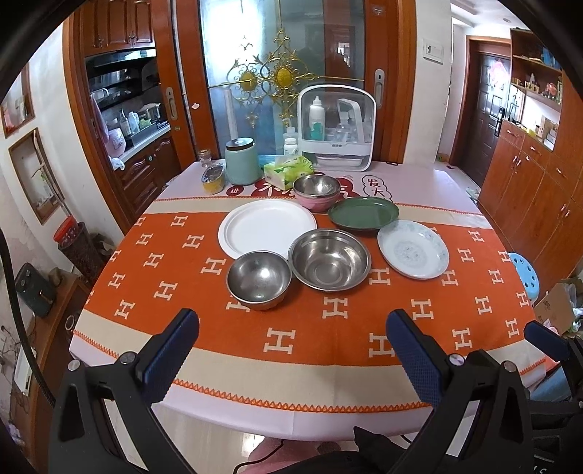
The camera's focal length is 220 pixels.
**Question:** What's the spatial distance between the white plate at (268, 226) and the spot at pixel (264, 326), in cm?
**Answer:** ~25.7 cm

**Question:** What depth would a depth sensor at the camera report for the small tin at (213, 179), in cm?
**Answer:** Close to 65.2 cm.

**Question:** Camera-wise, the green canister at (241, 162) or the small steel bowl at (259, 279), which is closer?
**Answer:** The small steel bowl is the nearer one.

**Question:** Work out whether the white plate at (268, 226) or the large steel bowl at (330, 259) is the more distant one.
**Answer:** The farther one is the white plate.

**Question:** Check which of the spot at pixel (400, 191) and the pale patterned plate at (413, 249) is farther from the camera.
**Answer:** The spot at pixel (400, 191) is further.

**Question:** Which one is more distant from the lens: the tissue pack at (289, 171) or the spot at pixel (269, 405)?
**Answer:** The more distant is the tissue pack at (289, 171).

